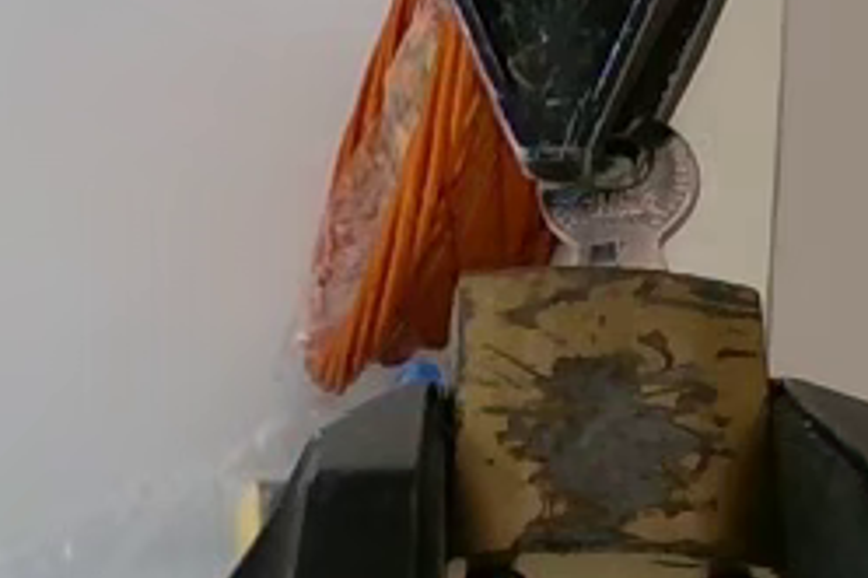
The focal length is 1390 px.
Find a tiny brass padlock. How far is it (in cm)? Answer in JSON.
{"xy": [607, 383], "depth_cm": 9.6}
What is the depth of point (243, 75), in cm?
75.5
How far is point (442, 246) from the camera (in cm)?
52.7
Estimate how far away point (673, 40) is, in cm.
10.8
